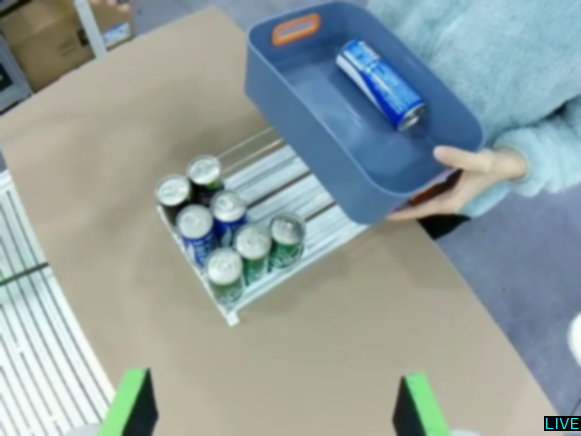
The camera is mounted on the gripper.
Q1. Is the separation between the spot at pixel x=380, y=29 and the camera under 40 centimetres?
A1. No

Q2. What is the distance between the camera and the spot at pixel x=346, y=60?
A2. The camera is 59 centimetres from the spot at pixel x=346, y=60.

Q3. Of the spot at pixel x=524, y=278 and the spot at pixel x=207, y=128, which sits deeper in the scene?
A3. The spot at pixel x=524, y=278 sits farther back.

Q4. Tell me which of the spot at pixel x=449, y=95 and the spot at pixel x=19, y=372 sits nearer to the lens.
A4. That would be the spot at pixel x=449, y=95.

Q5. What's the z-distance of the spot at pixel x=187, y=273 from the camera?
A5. 74 centimetres, roughly.

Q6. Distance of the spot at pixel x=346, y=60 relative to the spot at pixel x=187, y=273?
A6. I get 42 centimetres.

